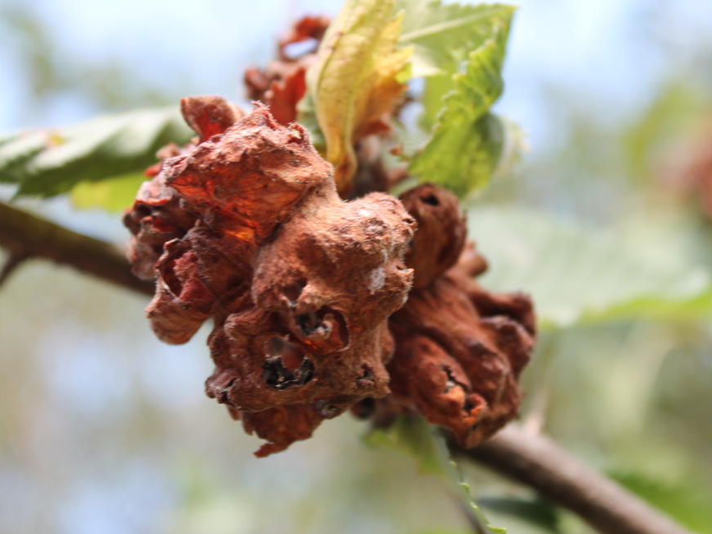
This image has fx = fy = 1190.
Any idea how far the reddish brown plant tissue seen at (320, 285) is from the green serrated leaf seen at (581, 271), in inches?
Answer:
Looks like 3.5 in.
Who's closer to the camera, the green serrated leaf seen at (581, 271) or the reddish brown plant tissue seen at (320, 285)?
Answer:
Should be the reddish brown plant tissue.
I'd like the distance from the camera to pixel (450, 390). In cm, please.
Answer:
11.6 cm or so.
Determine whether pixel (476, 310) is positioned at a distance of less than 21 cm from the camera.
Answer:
yep
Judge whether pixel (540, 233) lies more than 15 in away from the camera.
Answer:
nope
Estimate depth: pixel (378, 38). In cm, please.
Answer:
It's roughly 11.7 cm from the lens.
